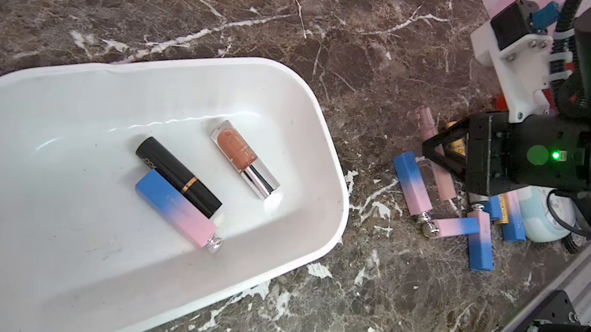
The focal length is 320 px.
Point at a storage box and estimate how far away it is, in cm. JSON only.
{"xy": [315, 138], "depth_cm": 29.3}
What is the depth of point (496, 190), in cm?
27.8
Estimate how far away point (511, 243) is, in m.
0.454
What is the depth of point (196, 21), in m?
0.334
